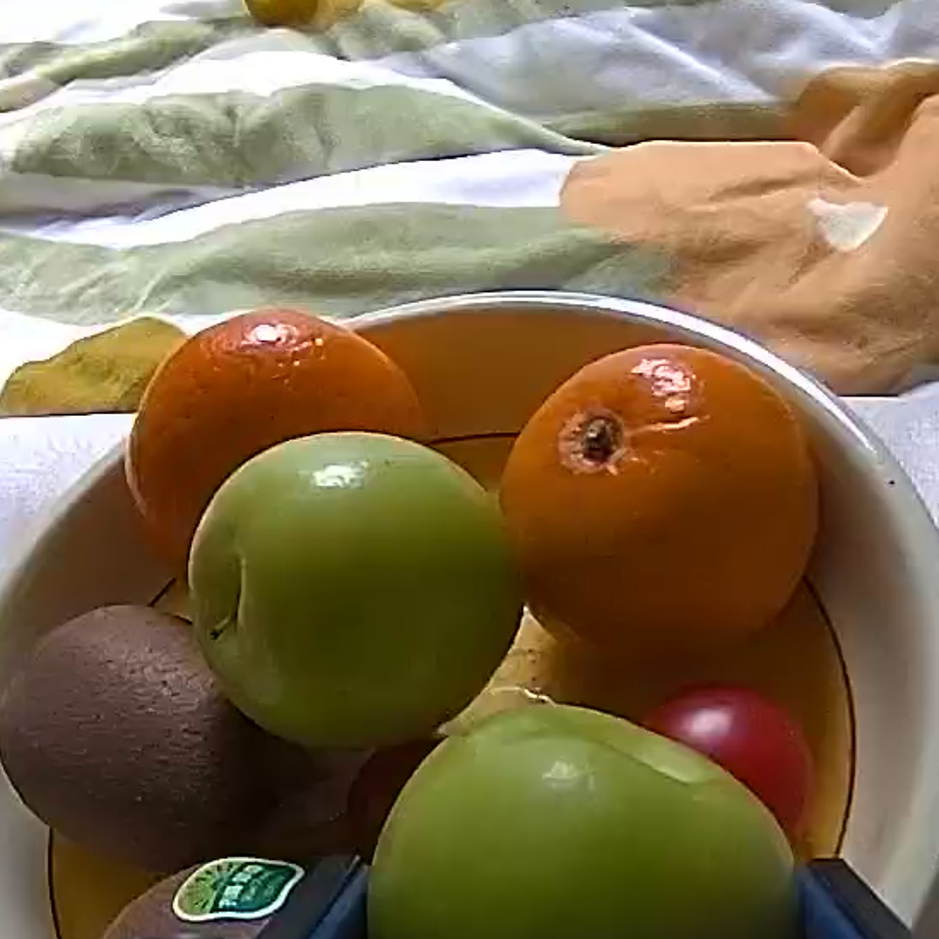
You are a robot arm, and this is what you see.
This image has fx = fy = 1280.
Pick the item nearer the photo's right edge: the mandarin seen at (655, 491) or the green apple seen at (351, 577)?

the mandarin

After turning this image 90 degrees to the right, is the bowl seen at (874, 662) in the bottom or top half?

bottom

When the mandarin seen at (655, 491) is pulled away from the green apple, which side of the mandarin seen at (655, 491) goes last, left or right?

left

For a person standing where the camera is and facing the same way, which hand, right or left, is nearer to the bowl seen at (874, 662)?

right

